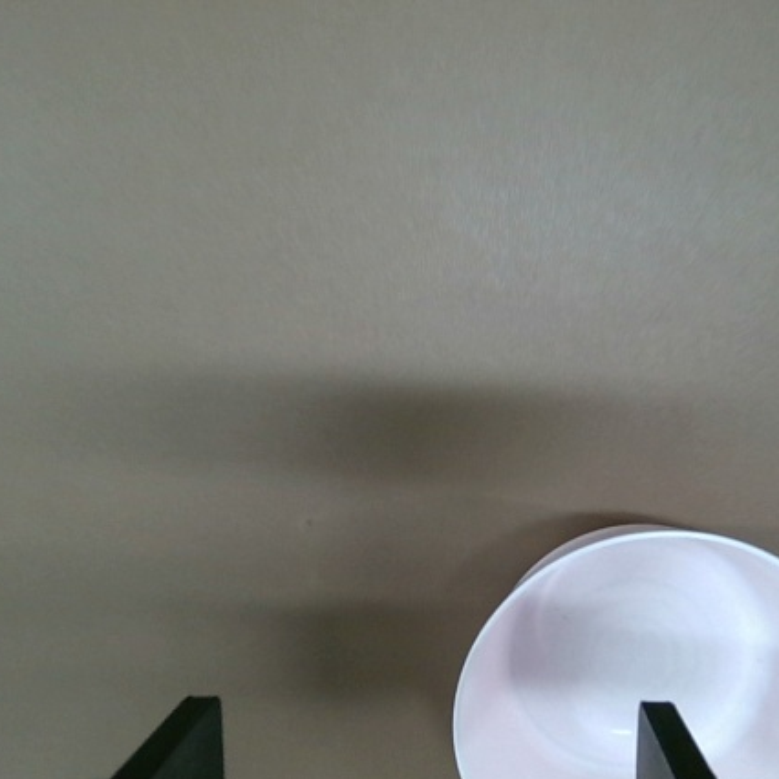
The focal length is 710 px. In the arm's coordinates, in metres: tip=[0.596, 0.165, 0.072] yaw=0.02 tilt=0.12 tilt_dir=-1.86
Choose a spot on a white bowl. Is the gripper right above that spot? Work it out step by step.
White bowl: pixel (701, 622)
Spot straight below the gripper: (455, 582)
Gap right in the image ≈ 0.084 m
Gap up in the image ≈ -0.015 m
Image right, in the arm's axes = (cos(yaw), sin(yaw)) = (cos(0.02), sin(0.02)) = (1.000, 0.020)
Image up, in the arm's axes = (-sin(yaw), cos(yaw)) = (-0.020, 1.000)
Move = gap right × image right + gap up × image up = 0.084 × (1.000, 0.020) + (-0.015) × (-0.020, 1.000) = (0.084, -0.013) m
Goal = tip + move = (0.596, 0.165) + (0.084, -0.013) = (0.680, 0.152) m
Distance to move = √(0.084² + (-0.013)²) = 0.085 m
Lined up (within 0.02 m)? 0.085 ≥ 0.02, so no
